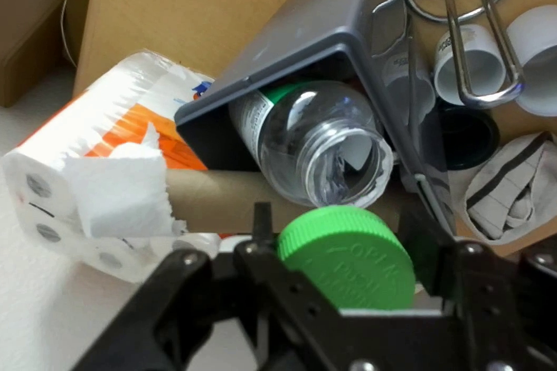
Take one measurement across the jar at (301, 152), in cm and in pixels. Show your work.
True span ≈ 7.4 cm
Opposite edges: (261, 172), (374, 118)
Apparent span = √((374 - 261)² + (172 - 118)²) = 125 px
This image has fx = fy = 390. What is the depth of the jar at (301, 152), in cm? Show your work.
Depth = focal length × true span / apparent span = 390 × 7.4 / 125 = 23.1 cm
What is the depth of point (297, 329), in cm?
8.2
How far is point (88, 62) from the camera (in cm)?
71.4
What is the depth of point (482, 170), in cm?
59.5
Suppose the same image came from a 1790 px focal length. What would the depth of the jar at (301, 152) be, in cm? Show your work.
Depth = focal length × true span / apparent span = 1790 × 7.4 / 125 = 106.0 cm
